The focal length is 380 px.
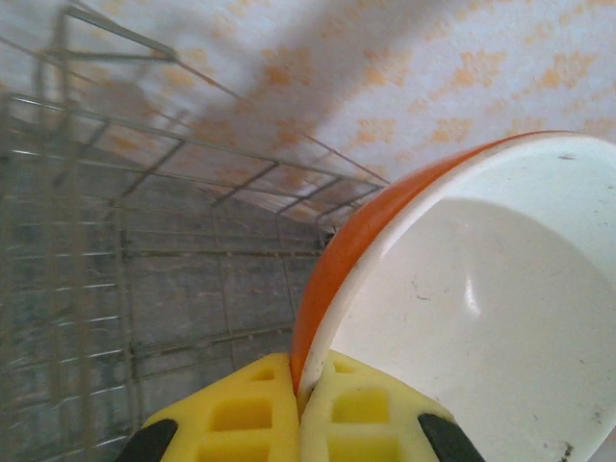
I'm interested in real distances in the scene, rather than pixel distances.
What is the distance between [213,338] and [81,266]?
16.7cm

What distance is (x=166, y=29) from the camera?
30.9 centimetres

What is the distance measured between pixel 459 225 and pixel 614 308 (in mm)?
61

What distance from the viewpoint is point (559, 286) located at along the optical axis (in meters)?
0.134

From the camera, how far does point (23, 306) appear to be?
0.331m

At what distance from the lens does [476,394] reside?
143 mm

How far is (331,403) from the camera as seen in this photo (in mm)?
67

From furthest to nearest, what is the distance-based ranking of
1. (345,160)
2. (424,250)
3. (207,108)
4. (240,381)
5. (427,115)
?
(345,160) → (427,115) → (207,108) → (424,250) → (240,381)

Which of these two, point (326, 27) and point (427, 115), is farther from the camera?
point (427, 115)

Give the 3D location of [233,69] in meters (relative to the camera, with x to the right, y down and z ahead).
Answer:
(-0.065, -0.151, 0.352)

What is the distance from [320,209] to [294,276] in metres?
0.119

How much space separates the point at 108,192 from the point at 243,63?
0.692 feet

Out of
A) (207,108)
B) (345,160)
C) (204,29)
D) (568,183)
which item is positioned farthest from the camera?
(345,160)

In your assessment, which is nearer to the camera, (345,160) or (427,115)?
(427,115)

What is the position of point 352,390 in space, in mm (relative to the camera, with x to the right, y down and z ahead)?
(9, 30, 71)

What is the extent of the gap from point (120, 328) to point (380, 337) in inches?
13.21

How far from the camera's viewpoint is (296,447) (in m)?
0.056

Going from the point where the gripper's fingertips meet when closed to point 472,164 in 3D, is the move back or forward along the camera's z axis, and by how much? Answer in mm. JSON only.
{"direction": "back", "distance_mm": 21}

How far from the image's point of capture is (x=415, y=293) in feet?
0.435

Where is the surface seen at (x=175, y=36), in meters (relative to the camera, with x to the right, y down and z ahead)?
(-0.107, -0.164, 0.315)

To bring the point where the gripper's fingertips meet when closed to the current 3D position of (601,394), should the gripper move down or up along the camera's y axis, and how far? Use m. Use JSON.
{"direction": "down", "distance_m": 0.022}

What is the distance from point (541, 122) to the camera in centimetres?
45.9

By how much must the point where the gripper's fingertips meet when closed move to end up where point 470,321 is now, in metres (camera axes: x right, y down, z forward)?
(0.062, 0.000, 0.050)

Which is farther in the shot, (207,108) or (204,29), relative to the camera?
(207,108)

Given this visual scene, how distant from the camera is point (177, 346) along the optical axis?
41.8cm

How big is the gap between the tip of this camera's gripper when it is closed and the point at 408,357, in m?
0.058

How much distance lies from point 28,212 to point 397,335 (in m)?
0.375
